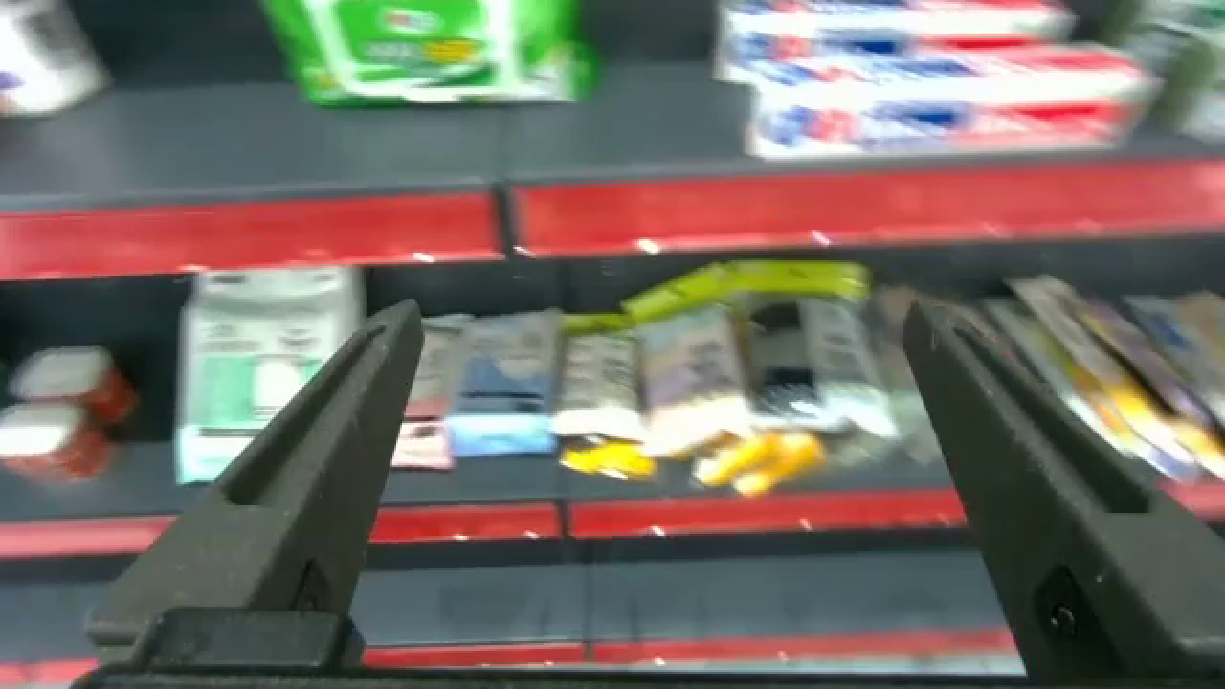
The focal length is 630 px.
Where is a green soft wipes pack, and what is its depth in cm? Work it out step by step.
Location: (379, 50)
Edges: (286, 52), (588, 52)
Size in pixels = 588 - 286 = 302 px
Actual size ≈ 19.5 cm
Depth = focal length · actual size / size in pixels = 630 · 19.5 / 302 = 40.7 cm
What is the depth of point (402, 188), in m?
0.37
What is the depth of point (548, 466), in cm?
71.4
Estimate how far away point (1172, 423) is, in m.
0.69
